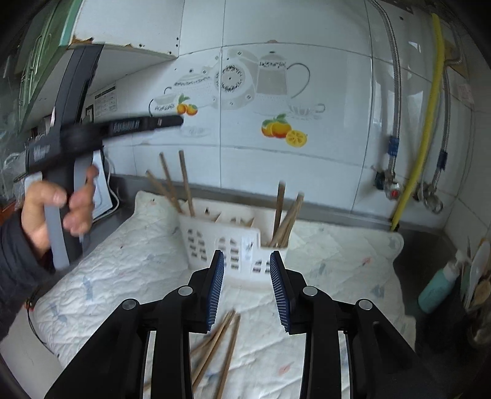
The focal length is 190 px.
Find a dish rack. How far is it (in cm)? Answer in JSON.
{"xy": [239, 230], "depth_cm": 28.3}
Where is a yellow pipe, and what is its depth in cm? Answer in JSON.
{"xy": [399, 214], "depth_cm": 33.6}
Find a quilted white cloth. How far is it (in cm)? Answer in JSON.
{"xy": [142, 262], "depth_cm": 38.1}
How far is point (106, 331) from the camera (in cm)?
4.6
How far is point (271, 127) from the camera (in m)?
0.376
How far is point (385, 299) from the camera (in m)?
0.284
